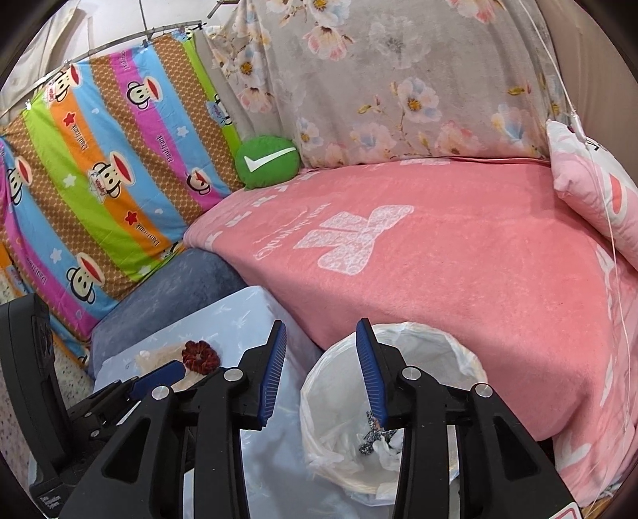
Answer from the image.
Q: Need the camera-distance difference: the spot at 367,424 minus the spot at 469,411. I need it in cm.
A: 33.9 centimetres
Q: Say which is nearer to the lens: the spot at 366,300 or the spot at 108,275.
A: the spot at 366,300
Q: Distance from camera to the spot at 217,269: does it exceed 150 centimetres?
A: no
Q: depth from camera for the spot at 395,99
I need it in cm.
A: 70.1 centimetres
